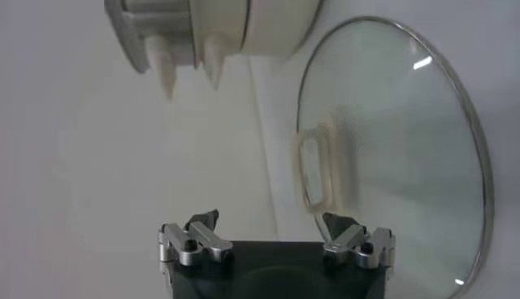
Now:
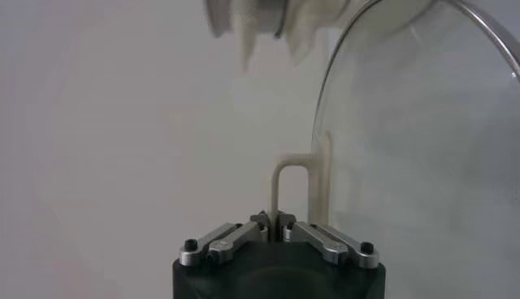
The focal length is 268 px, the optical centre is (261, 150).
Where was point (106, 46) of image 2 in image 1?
[34, 100]
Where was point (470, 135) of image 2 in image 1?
[355, 120]
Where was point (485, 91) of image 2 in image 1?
[355, 85]
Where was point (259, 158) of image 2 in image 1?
[208, 184]
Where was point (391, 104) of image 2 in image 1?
[304, 110]
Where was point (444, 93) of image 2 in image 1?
[333, 92]
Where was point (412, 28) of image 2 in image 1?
[303, 47]
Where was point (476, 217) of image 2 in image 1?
[374, 183]
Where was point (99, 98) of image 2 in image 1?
[31, 153]
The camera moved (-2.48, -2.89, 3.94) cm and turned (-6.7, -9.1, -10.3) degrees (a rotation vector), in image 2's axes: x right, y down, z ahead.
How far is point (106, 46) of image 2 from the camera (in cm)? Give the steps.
Same point in image 1: (34, 100)
Lens distortion: small
Without the rotation = (34, 100) rotated by (6.7, 9.1, 10.3) degrees = (106, 40)
Parallax in y = 40 - 46 = -6 px, too small to triangulate
Depth ~ 58.0 cm
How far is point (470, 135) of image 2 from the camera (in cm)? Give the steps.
Same point in image 1: (355, 120)
Lens distortion: small
Without the rotation = (355, 120) rotated by (6.7, 9.1, 10.3) degrees = (415, 107)
Parallax in x = 415 - 470 = -55 px
Pixels from centre = 415 - 261 = 154 px
Depth = (focal length * move right - pixels from centre * move ahead) / parallax = (268 * (-2.48) - 154 * 3.94) / (-55) = (-664.64 - 606.76) / (-55) = -1271.4 / (-55) = 23.1 cm
